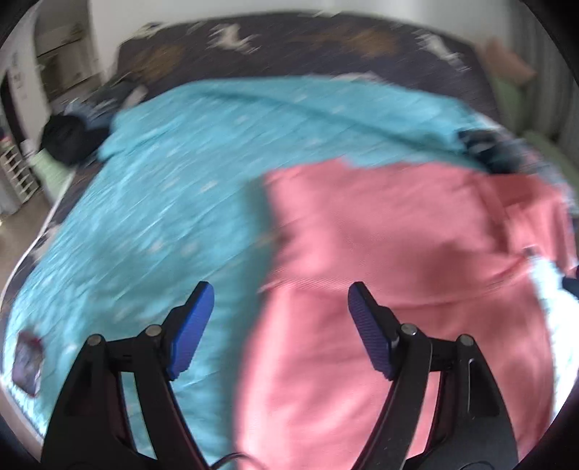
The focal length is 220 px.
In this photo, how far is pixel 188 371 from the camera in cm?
15.3

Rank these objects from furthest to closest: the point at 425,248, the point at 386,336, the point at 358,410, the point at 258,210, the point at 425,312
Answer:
the point at 258,210, the point at 425,248, the point at 425,312, the point at 358,410, the point at 386,336

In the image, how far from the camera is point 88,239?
14.96 inches

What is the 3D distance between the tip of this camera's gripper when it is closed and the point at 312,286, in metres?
0.071

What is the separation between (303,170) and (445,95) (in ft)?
2.485

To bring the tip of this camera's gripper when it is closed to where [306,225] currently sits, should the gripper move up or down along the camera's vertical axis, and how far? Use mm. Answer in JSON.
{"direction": "up", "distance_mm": 41}

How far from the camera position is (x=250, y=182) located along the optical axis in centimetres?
31.3

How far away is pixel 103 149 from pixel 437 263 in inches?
36.51

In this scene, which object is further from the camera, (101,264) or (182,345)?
(101,264)

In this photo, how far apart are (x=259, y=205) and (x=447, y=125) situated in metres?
0.687

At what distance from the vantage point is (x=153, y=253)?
0.293m

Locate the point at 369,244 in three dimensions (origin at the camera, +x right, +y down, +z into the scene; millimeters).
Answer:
(92, 14, 219)

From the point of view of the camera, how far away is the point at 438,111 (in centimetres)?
52.4

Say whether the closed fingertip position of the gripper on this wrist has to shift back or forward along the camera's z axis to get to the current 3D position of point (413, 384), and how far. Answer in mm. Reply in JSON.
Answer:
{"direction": "back", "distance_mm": 86}

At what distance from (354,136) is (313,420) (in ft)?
1.840

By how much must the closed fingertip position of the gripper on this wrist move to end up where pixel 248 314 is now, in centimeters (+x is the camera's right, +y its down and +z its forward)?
(-2.8, 3.8, 5.1)

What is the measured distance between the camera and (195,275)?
225 millimetres

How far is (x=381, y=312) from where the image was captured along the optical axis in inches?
3.23

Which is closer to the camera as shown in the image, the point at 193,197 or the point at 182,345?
the point at 182,345

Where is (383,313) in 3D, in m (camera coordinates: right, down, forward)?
(0.043, 0.034, 0.081)

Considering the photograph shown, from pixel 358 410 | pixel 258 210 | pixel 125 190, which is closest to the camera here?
pixel 358 410

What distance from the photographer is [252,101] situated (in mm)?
579

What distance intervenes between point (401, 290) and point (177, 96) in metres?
0.876

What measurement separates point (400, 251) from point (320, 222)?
0.311ft

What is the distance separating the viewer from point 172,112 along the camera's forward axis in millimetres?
619

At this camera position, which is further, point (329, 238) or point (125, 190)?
point (125, 190)

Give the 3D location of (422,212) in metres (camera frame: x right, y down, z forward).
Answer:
(0.182, -0.024, 0.244)
